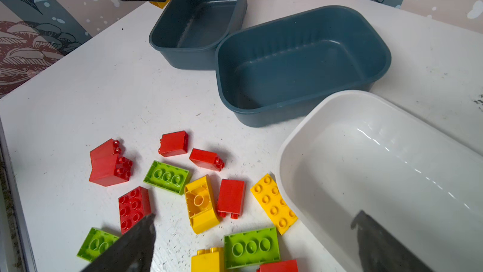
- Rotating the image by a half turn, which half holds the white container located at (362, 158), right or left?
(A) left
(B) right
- (A) left
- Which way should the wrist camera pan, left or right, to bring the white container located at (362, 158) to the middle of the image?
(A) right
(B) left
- (A) right
